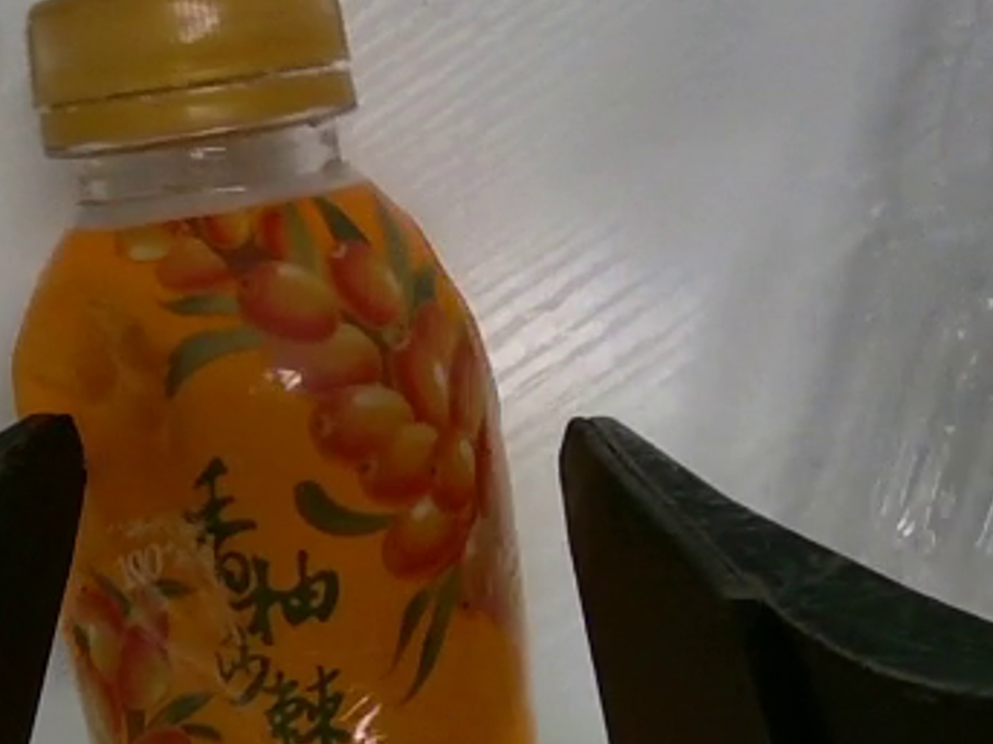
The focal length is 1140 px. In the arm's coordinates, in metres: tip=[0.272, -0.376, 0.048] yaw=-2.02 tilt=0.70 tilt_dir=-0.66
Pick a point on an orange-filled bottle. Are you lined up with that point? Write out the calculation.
Orange-filled bottle: pixel (282, 563)
Where the gripper would land if lowered straight down: (317, 437)
Error right in the picture ≈ -0.007 m
Error up in the picture ≈ -0.007 m
Picture right, in the arm's axes = (cos(yaw), sin(yaw)) = (cos(-2.02), sin(-2.02)) = (-0.434, -0.901)
Picture up, in the arm's axes = (-sin(yaw), cos(yaw)) = (0.901, -0.434)
Move = error right × picture right + error up × picture up = -0.007 × (-0.434, -0.901) + (-0.007) × (0.901, -0.434) = (-0.003, 0.009) m
Target = tip + move = (0.272, -0.376) + (-0.003, 0.009) = (0.269, -0.367) m
Length of the move = √((-0.003)² + 0.009²) = 0.009 m
Lined up (within 0.02 m)? 0.009 < 0.02, so yes
